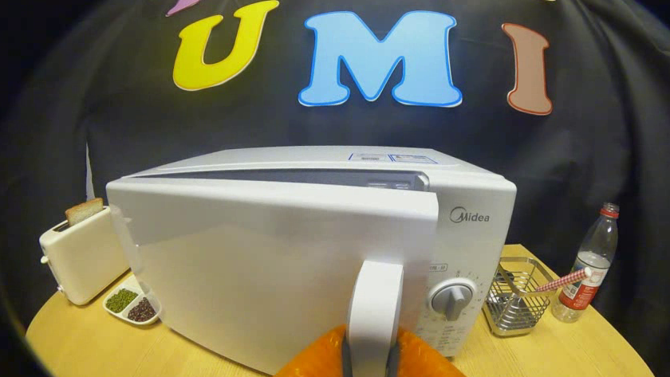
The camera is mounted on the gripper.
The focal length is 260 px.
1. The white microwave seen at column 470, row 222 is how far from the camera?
164 mm
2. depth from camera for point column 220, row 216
140 mm
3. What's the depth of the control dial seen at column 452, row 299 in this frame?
177 mm
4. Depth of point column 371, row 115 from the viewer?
542 mm
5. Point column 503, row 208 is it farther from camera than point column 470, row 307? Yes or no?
No
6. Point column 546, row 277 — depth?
242 mm
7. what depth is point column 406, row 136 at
537 mm
